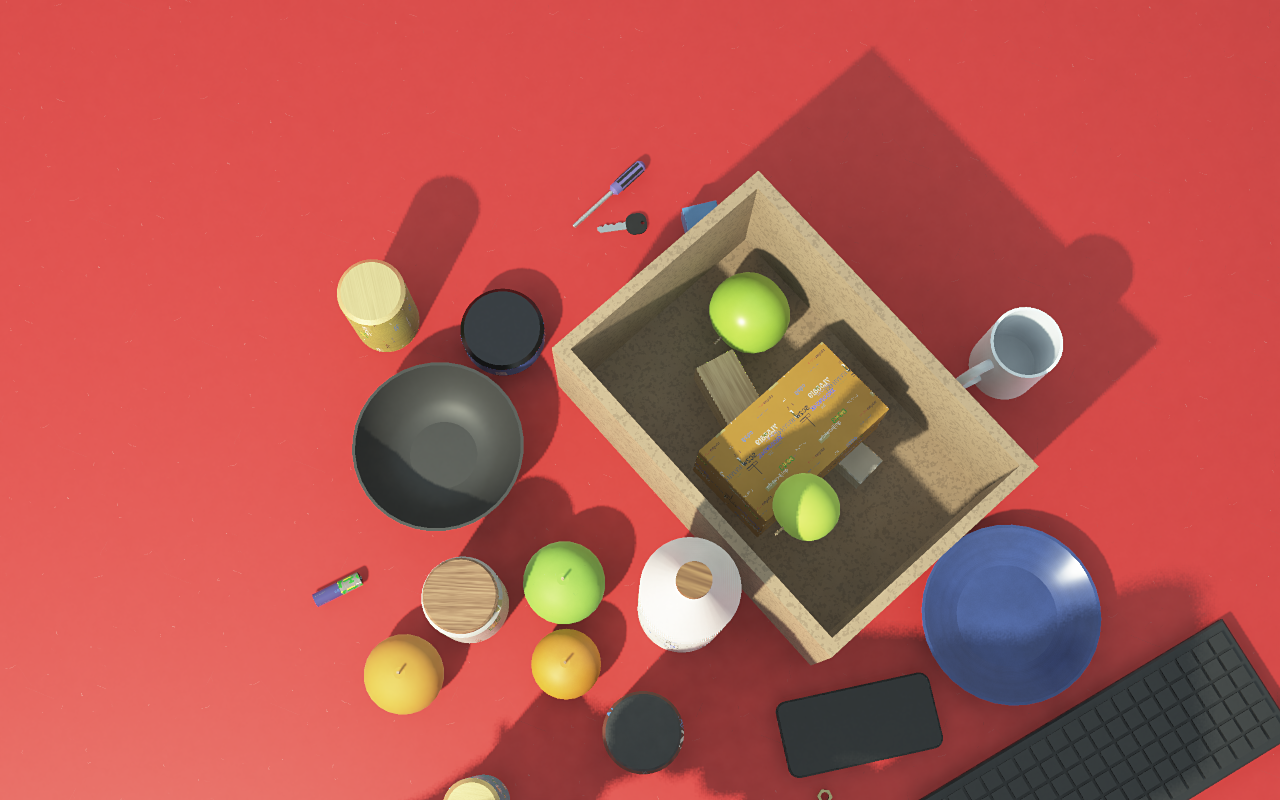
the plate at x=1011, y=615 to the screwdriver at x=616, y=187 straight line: 0.6 meters.
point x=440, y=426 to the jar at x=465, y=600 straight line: 0.2 meters.
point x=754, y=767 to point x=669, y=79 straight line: 0.7 meters.
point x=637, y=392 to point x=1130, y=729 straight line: 0.6 meters.
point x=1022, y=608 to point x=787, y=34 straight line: 0.7 meters.
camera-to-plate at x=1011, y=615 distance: 1.7 meters.
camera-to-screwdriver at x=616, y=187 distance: 1.7 meters.
